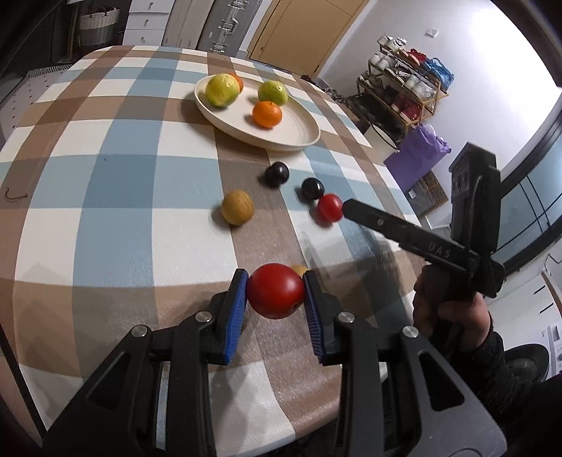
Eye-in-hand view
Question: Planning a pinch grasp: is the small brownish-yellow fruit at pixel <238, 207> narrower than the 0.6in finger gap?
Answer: No

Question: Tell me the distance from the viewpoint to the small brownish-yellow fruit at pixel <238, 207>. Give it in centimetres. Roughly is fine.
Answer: I'd estimate 17cm.

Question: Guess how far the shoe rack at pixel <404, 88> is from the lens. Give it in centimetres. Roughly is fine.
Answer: Roughly 113cm.

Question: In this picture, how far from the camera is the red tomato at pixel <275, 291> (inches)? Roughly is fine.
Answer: It's about 4in away.

